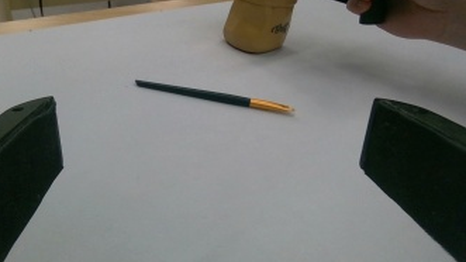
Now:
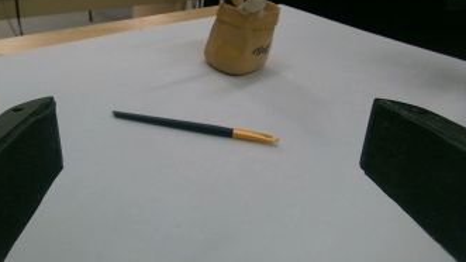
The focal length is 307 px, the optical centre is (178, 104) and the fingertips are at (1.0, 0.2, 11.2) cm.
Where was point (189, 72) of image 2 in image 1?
[208, 50]
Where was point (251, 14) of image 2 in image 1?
out of view
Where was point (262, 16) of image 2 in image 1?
out of view
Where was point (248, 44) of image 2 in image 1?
[267, 21]
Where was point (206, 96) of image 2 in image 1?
[225, 70]
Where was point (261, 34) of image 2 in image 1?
[279, 12]
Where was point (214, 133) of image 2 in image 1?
[232, 102]
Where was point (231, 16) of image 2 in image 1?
out of view
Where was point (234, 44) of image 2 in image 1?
[253, 21]
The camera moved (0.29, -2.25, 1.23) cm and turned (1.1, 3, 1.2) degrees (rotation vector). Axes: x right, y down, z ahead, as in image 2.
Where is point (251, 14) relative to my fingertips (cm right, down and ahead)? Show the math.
Match in image 1: out of view, so can't triangulate
Depth by eye: about 33.3 cm
Right of the camera = (x - centre x) * depth / focal length = (251 - 178) * 33.3 / 307 = 7.9 cm
Down from the camera = (y - centre y) * depth / focal length = (14 - 104) * 33.3 / 307 = -9.8 cm
Offset = (right, down, depth) - fingertips = (7.9, -9.8, 33.3) - (1.0, 0.2, 11.2) = (6.9, -10.0, 22.1) cm
Would closing now pinch that exact spot? no
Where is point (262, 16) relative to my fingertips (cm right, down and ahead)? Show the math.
Match in image 1: out of view, so can't triangulate
Depth by eye: about 33.7 cm
Right of the camera = (x - centre x) * depth / focal length = (262 - 178) * 33.7 / 307 = 9.2 cm
Down from the camera = (y - centre y) * depth / focal length = (16 - 104) * 33.7 / 307 = -9.7 cm
Offset = (right, down, depth) - fingertips = (9.2, -9.7, 33.7) - (1.0, 0.2, 11.2) = (8.2, -9.9, 22.5) cm
Would closing now pinch that exact spot? no
